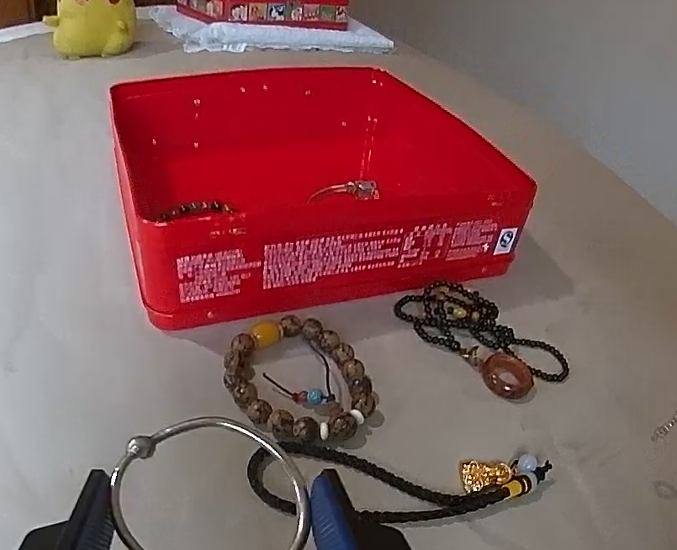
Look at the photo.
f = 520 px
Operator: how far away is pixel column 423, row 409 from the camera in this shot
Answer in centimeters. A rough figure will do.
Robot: 24 centimeters
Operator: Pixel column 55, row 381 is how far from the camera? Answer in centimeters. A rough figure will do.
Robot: 22 centimeters
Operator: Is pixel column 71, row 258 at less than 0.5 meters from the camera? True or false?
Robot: true
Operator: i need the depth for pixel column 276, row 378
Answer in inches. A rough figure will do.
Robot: 10 inches
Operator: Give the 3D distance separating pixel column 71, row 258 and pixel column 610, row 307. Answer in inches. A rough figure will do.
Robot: 15 inches
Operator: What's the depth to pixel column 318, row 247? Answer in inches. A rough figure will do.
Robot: 10 inches
